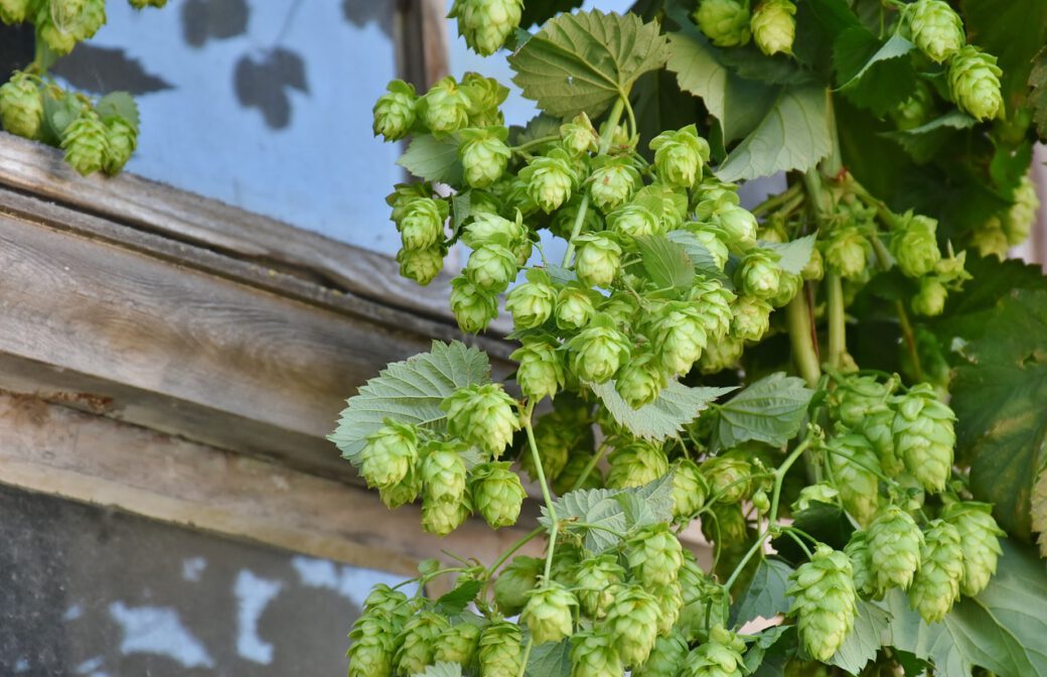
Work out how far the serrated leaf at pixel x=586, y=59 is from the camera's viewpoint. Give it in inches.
Approximately 29.2 inches.
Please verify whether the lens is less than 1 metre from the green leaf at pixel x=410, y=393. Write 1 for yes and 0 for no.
1
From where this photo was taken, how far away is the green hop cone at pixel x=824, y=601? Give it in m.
Its depth is about 0.648 metres.
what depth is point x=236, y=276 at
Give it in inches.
Point x=236, y=276 sits about 32.5 inches away.
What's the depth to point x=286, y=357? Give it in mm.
I'd estimate 837 millimetres.
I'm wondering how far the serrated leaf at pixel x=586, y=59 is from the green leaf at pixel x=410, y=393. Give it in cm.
Straight line: 14.6 centimetres.
